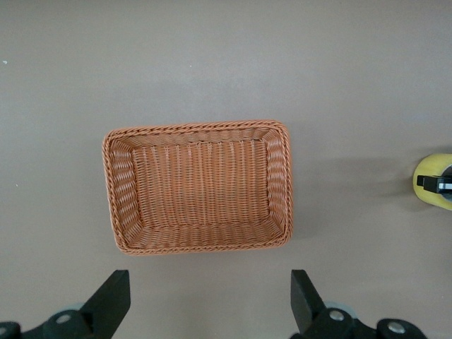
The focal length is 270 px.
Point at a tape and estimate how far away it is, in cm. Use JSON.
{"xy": [432, 177], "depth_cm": 51.3}
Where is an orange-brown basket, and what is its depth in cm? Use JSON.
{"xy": [198, 127], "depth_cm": 49.3}
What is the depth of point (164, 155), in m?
0.552
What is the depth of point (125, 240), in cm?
52.3
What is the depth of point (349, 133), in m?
0.555
